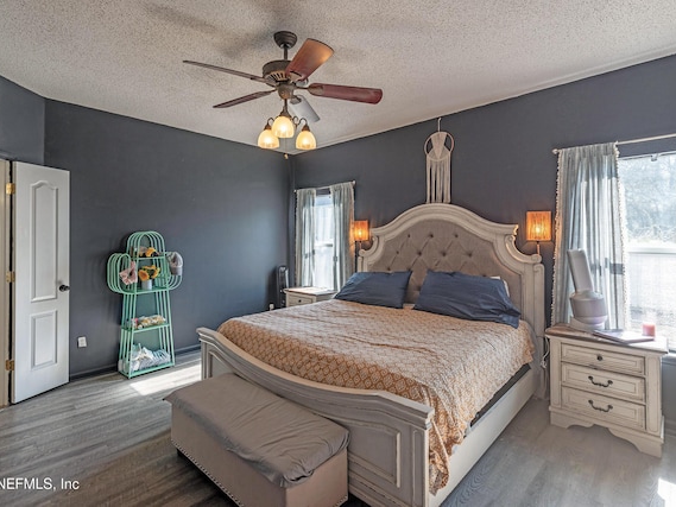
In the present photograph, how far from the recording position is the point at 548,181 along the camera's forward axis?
3.20 m

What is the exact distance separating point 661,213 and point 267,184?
4397mm

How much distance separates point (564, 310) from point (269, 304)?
3.78 metres

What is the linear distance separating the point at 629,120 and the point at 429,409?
2841 millimetres

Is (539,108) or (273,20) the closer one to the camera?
(273,20)

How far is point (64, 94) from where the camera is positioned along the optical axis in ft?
10.6

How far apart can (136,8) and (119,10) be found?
109 mm

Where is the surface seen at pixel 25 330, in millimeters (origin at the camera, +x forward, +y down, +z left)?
(3052, 695, 2816)

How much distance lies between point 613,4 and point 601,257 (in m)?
1.76

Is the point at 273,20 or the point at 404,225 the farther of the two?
the point at 404,225

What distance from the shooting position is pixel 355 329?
8.70 ft

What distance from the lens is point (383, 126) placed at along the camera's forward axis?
4269mm

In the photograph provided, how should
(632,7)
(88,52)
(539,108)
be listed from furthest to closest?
(539,108) → (88,52) → (632,7)

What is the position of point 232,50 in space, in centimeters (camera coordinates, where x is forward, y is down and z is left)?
(251, -148, 77)

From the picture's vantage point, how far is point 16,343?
2.99 metres

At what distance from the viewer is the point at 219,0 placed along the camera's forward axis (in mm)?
1984

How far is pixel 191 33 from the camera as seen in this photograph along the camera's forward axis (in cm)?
231

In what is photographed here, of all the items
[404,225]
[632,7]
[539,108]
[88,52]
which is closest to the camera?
[632,7]

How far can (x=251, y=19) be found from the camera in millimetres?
2156

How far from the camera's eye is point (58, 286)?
10.8 ft

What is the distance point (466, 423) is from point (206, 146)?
168 inches

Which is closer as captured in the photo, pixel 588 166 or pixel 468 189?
pixel 588 166

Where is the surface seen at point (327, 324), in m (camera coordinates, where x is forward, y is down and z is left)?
(2.81, 0.57, 0.09)
